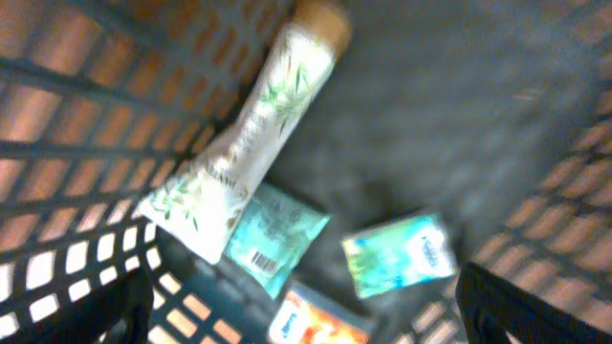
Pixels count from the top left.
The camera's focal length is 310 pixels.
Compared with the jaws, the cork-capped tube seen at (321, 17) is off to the right.
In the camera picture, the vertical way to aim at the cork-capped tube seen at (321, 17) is up.
